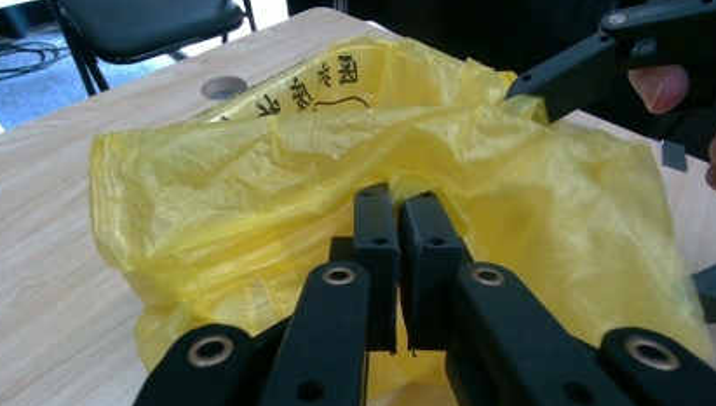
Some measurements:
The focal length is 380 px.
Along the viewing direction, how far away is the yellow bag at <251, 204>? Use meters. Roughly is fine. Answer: 0.12m
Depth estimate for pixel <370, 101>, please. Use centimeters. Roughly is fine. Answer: 21cm
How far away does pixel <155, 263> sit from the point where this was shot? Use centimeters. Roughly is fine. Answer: 10cm
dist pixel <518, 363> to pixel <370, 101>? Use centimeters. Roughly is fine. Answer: 17cm
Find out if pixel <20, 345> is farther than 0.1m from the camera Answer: Yep
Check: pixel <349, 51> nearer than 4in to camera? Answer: Nope
